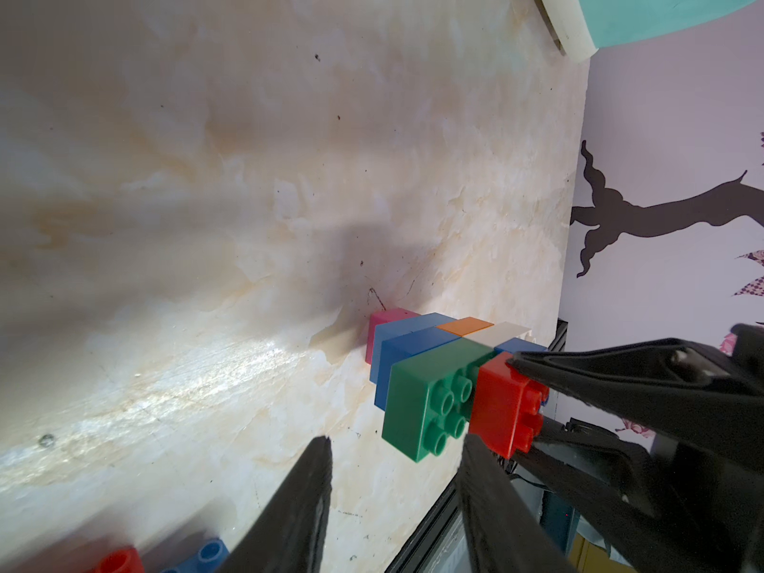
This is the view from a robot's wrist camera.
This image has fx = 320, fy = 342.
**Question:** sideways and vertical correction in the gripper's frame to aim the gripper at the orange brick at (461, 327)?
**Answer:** Shift 4.1 centimeters right and 2.3 centimeters down.

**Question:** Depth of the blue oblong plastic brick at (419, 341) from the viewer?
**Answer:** The depth is 16.5 centimeters.

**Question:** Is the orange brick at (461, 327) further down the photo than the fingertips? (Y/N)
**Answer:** N.

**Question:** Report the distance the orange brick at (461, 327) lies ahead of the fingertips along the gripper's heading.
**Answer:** 9.4 centimeters or so.

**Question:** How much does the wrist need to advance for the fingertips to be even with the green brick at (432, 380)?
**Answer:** 3.1 centimeters in the pointing direction.

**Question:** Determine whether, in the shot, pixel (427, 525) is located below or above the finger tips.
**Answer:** Pixel (427, 525) appears below the finger tips in the shot.

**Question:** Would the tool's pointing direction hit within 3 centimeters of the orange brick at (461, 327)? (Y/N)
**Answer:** N

